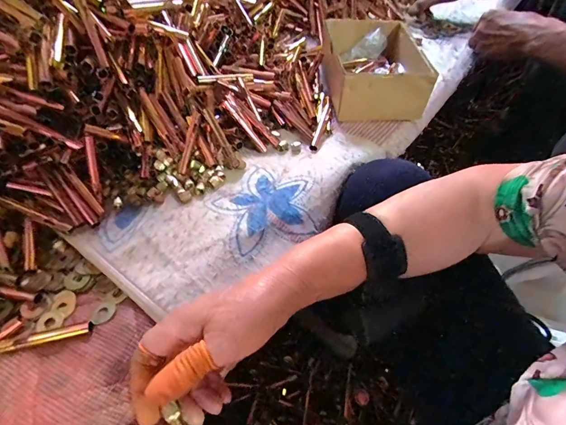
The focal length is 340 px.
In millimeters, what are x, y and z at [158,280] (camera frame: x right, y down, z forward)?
(-124, 67, 342)

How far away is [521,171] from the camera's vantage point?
282 mm

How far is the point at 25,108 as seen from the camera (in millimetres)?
361

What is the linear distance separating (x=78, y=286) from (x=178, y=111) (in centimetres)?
23.6

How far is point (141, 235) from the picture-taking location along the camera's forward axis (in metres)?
0.370

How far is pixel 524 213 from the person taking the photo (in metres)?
0.259

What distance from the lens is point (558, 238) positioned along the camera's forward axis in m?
0.247

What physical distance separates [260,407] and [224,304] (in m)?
0.308

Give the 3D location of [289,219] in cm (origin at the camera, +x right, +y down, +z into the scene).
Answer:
(0.7, 0.8, 38.2)

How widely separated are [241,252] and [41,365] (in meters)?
0.201

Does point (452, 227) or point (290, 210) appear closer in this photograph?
point (452, 227)

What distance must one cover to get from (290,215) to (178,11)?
1.013 ft

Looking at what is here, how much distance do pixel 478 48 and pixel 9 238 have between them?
75.3 centimetres

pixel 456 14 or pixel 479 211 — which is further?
pixel 456 14

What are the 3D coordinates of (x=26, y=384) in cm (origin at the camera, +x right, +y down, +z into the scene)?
(-21.9, 14.6, 29.3)

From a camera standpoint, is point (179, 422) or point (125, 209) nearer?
point (179, 422)

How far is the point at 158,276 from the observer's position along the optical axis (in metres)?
0.346

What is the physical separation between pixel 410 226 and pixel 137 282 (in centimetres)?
26.3

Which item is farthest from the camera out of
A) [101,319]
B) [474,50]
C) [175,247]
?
[474,50]

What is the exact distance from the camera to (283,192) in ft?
1.318

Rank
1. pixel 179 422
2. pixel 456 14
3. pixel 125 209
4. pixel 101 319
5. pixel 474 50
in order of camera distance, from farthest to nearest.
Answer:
pixel 456 14
pixel 474 50
pixel 125 209
pixel 101 319
pixel 179 422

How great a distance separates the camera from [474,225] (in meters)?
0.287

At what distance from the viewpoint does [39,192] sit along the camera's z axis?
38.6 centimetres
